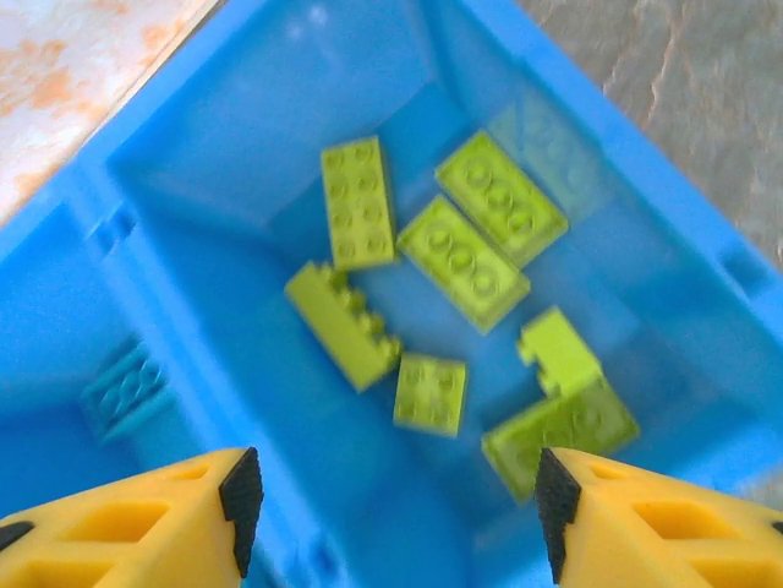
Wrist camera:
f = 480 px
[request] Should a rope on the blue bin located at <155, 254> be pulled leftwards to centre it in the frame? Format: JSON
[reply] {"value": "no"}
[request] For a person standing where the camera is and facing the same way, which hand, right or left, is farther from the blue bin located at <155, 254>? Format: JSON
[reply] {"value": "right"}
